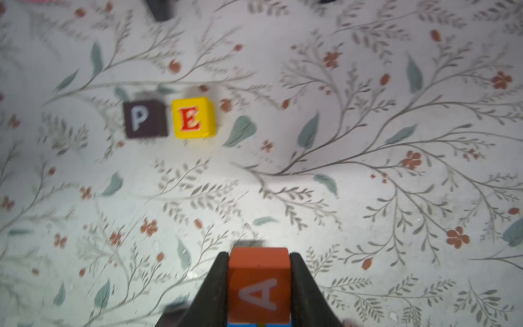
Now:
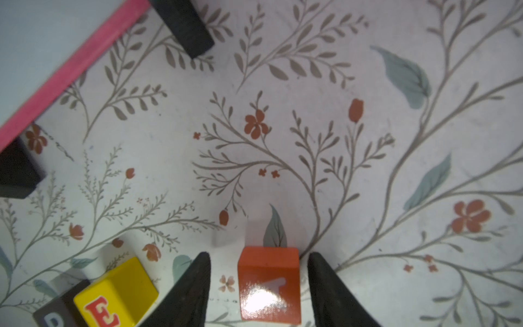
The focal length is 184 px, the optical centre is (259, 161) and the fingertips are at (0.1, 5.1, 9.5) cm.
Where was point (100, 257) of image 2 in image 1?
[184, 92]
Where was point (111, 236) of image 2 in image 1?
[201, 81]
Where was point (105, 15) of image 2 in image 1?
out of view
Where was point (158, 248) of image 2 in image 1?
[231, 104]
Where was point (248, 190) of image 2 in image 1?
[308, 94]
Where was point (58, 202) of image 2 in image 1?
[172, 40]
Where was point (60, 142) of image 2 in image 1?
[197, 2]
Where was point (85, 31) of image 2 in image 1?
out of view
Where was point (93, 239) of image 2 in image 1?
[185, 78]
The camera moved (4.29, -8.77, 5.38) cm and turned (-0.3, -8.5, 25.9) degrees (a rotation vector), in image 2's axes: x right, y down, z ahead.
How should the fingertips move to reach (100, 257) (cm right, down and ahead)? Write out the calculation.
Match in image 1: (184, 92)
Lens distortion: small, but non-square pixels can throw off triangulation
Estimated depth ≈ 12.0 cm
Right of the camera ≈ -10.4 cm
Down from the camera ≈ 5.9 cm
Offset = (right, down, depth) - fingertips = (-10.4, 5.9, 12.0) - (0.1, 5.1, 9.5) = (-10.5, 0.8, 2.5) cm
Between the fingers? no
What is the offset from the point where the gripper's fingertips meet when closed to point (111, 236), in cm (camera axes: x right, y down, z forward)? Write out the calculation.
Match in image 1: (201, 81)
Lens distortion: small, but non-square pixels can throw off triangulation
Estimated depth ≈ 11.6 cm
Right of the camera ≈ -9.4 cm
Down from the camera ≈ 4.4 cm
Offset = (right, down, depth) - fingertips = (-9.4, 4.4, 11.6) - (0.1, 5.1, 9.5) = (-9.5, -0.7, 2.1) cm
Between the fingers? no
